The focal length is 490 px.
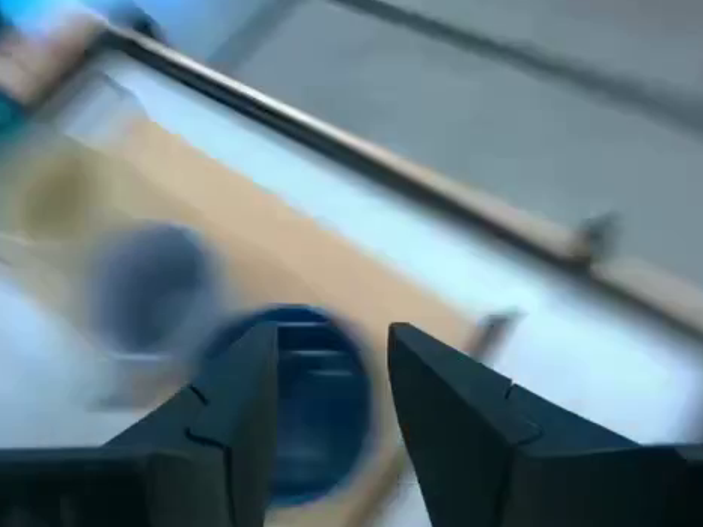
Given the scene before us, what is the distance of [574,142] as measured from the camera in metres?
1.69

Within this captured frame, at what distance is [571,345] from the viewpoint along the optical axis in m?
0.49

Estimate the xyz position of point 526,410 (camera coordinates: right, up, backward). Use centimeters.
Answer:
(2.4, -2.0, -7.1)

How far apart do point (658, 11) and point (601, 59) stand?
1.088 ft

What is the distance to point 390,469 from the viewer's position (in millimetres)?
297

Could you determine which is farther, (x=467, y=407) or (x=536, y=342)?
(x=536, y=342)

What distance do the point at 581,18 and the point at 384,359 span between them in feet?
6.80

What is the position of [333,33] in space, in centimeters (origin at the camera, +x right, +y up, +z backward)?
(-7.6, 91.9, -195.0)

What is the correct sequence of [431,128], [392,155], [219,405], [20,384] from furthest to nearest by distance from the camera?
[431,128], [392,155], [20,384], [219,405]

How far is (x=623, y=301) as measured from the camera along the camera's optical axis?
0.51 meters

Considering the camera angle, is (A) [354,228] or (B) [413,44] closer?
(A) [354,228]

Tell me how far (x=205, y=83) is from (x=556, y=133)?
139.6 cm

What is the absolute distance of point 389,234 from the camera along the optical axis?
0.55 meters

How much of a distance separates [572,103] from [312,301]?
67.50 inches

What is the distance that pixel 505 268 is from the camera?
0.53 m

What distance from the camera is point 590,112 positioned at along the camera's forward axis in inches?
68.67

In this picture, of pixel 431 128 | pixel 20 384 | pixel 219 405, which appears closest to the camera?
pixel 219 405

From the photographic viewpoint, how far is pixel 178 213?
1.270 ft

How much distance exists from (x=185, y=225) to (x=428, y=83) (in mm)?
1625

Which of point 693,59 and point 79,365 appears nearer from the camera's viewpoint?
point 79,365

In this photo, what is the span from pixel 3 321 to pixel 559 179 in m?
1.56

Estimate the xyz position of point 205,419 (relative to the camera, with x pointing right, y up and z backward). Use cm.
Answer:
(-1.9, -2.0, -6.2)

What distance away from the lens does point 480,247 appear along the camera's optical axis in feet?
1.77
